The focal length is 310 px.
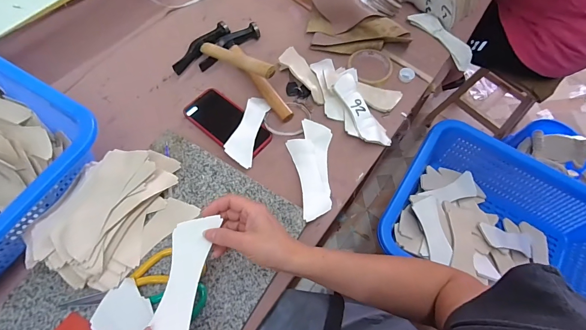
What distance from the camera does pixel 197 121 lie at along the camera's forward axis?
0.58 metres

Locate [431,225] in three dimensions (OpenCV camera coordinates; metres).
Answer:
(0.273, 0.119, 0.621)

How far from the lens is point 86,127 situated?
1.458 ft

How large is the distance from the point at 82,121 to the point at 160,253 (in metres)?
0.22

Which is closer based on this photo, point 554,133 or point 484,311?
point 484,311

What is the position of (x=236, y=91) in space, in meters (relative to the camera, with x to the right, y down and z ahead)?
(-0.110, -0.143, 0.615)

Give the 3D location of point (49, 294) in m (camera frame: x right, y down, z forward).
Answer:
(-0.341, 0.181, 0.439)

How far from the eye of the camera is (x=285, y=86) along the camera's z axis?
2.057 feet

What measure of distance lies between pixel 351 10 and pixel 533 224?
2.050 feet

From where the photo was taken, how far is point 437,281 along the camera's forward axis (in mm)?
372

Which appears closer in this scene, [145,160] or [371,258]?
[371,258]

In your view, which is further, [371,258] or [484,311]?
[371,258]

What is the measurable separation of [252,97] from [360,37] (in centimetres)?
27.8

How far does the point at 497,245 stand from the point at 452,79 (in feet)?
2.80

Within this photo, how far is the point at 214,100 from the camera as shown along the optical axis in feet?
1.99

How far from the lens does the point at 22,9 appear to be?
57.0cm

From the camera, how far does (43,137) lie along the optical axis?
49.2cm

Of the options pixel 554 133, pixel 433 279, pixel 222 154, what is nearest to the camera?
pixel 433 279

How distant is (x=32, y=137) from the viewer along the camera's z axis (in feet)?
1.58

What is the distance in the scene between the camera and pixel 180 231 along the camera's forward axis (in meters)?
0.39

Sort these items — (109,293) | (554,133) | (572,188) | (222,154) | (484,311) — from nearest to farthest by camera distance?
(484,311), (109,293), (222,154), (572,188), (554,133)

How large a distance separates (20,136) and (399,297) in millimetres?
585

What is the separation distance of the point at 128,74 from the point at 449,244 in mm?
716
